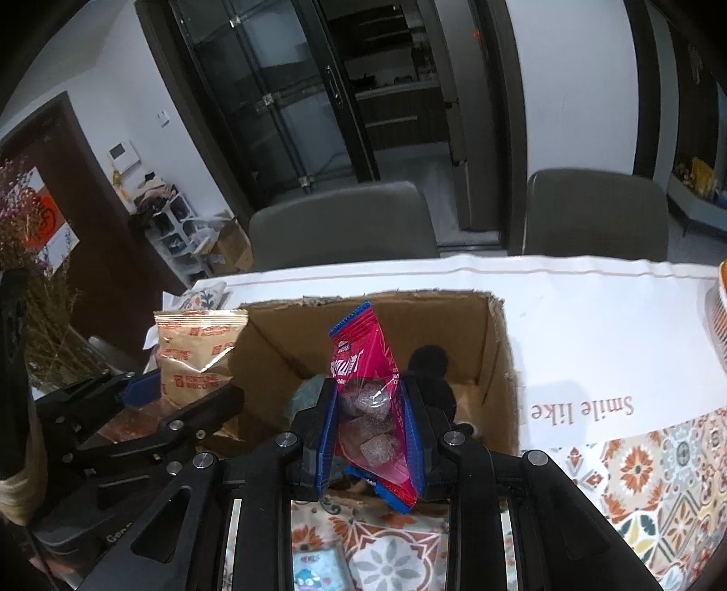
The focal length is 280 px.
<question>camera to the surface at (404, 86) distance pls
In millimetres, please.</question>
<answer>about 2148 millimetres</answer>
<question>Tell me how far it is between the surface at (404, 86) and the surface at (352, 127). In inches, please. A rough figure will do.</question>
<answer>about 74 inches</answer>
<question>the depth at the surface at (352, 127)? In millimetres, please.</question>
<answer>about 1066 millimetres</answer>
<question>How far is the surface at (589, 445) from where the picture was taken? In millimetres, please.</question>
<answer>about 206 millimetres</answer>
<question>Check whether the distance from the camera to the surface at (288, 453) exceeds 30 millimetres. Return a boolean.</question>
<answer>true</answer>
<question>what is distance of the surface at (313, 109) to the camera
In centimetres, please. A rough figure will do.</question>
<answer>about 103 centimetres</answer>
